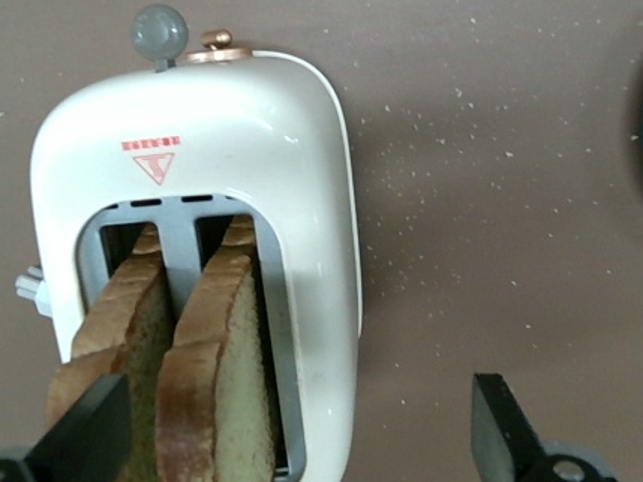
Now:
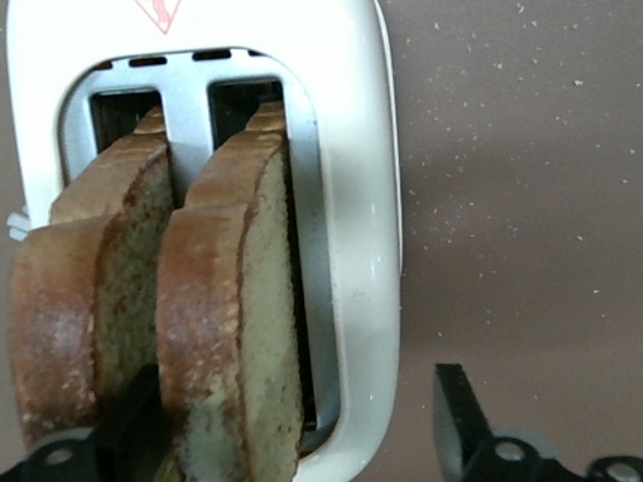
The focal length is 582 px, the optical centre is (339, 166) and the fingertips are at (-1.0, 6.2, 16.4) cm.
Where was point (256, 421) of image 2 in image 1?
out of view
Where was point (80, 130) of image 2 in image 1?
[93, 254]
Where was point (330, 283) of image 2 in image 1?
[295, 368]
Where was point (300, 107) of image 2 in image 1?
[268, 237]
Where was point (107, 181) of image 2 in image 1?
[113, 317]
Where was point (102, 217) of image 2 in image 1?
[110, 350]
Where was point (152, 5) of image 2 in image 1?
[148, 164]
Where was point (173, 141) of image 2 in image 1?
[168, 267]
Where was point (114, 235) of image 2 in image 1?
[119, 365]
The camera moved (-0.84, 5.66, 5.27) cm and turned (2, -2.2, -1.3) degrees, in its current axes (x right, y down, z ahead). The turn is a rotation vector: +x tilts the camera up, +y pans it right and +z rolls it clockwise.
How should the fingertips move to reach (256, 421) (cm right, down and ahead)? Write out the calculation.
Same point in image 1: out of view, so can't triangulate
Estimated depth: about 13.3 cm
Right of the camera = (x - centre x) * depth / focal length = (256 - 339) * 13.3 / 582 = -1.9 cm
Down from the camera = (y - centre y) * depth / focal length = (421 - 166) * 13.3 / 582 = 5.8 cm
Offset = (right, down, depth) - fingertips = (-1.9, 5.8, 13.3) - (-1.0, 6.2, 16.4) = (-0.9, -0.4, -3.1) cm
If I closed now, would that point be between the fingertips? maybe
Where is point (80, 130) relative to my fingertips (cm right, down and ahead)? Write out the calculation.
Same point in image 1: (93, 254)
Lens distortion: small
With the camera's turn undone = (93, 254) rotated by (-2, 2.2, 1.3) degrees = (115, 268)
Disparity in y = 268 - 130 = 138 px
Pixels from centre = 268 - 166 = 102 px
Depth = (focal length * move down - pixels from centre * move ahead) / disparity = (582 * 5.66 - 102 * 5.27) / 138 = (3294.12 - 537.54) / 138 = 2756.58 / 138 = 20.0 cm
Right of the camera = (x - centre x) * depth / focal length = (80 - 339) * 20.0 / 582 = -8.9 cm
Down from the camera = (y - centre y) * depth / focal length = (130 - 166) * 20.0 / 582 = -1.2 cm
Offset = (right, down, depth) - fingertips = (-8.9, -1.2, 20.0) - (-1.0, 6.2, 16.4) = (-7.9, -7.4, 3.6) cm
If I closed now, would that point be between the fingertips? no
